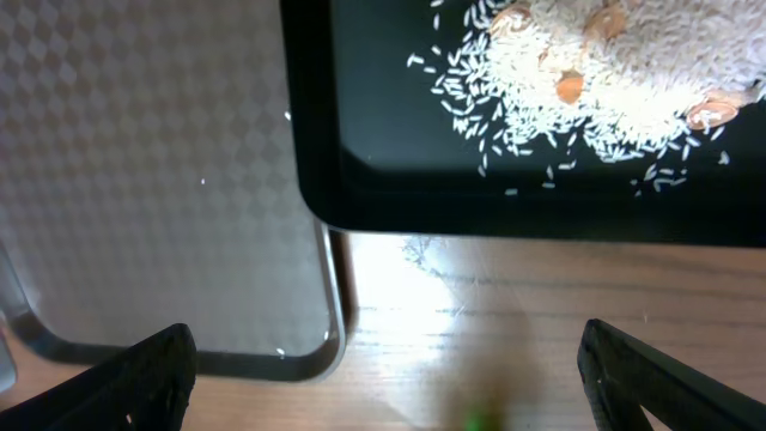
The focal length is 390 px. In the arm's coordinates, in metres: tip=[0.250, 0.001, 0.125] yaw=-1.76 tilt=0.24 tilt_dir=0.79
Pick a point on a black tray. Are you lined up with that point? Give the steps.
Black tray: pixel (389, 177)
Spot straight below the gripper: (425, 215)
Error right in the picture ~ -0.023 m
Error up in the picture ~ 0.015 m
Picture right, in the arm's axes = (cos(yaw), sin(yaw)) = (cos(-1.76), sin(-1.76)) = (-0.188, -0.982)
Picture up, in the arm's axes = (-sin(yaw), cos(yaw)) = (0.982, -0.188)
Move = error right * picture right + error up * picture up = -0.023 * (-0.188, -0.982) + 0.015 * (0.982, -0.188) = (0.019, 0.020) m
Goal = tip + move = (0.250, 0.001) + (0.019, 0.020) = (0.269, 0.021) m
Distance to move = sqrt(0.019**2 + 0.020**2) = 0.028 m
Lined up (within 0.02 m)? 0.028 >= 0.02, so no
